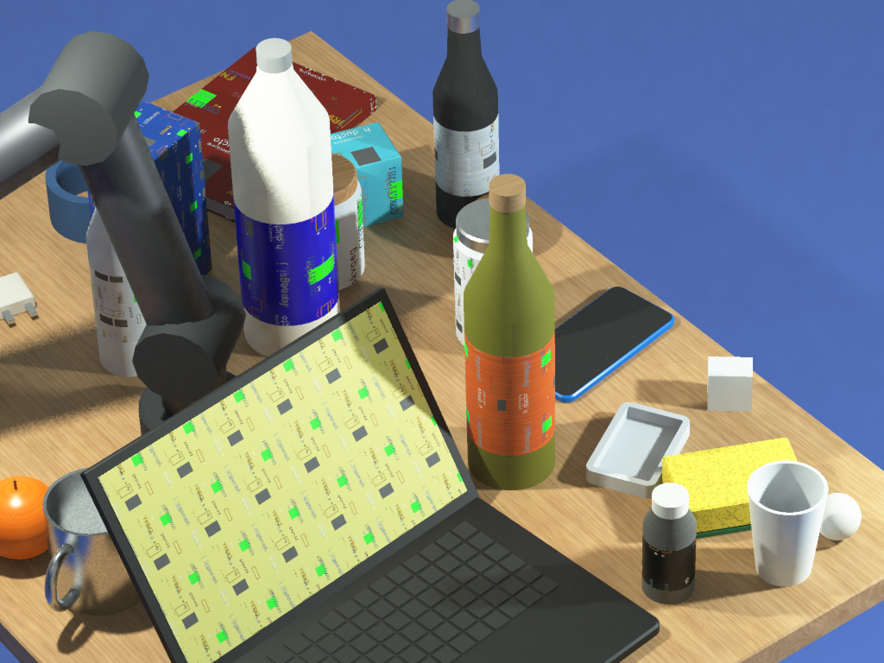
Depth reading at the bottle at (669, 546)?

2.84 m.

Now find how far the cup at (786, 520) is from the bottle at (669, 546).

0.10 m.

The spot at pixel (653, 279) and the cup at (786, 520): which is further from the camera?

The spot at pixel (653, 279).

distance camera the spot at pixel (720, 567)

2.92 m.

